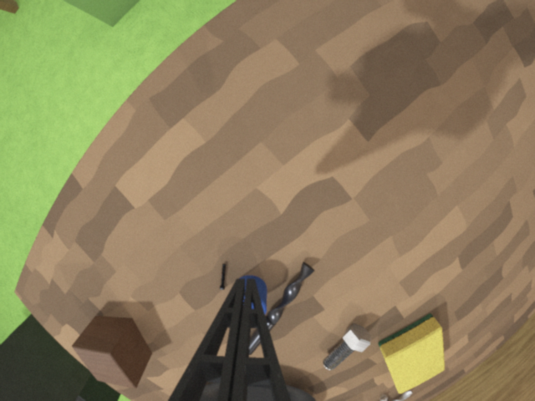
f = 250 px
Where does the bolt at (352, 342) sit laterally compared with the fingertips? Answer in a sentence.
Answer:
The left/right displacement of the bolt at (352, 342) relative to the tool tip is 8.9 cm right.
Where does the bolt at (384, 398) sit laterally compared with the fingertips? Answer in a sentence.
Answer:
The left/right displacement of the bolt at (384, 398) relative to the tool tip is 17.5 cm right.
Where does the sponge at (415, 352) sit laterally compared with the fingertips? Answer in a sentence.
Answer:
The left/right displacement of the sponge at (415, 352) relative to the tool tip is 16.5 cm right.
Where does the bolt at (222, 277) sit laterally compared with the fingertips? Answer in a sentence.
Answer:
The left/right displacement of the bolt at (222, 277) relative to the tool tip is 2.6 cm left.
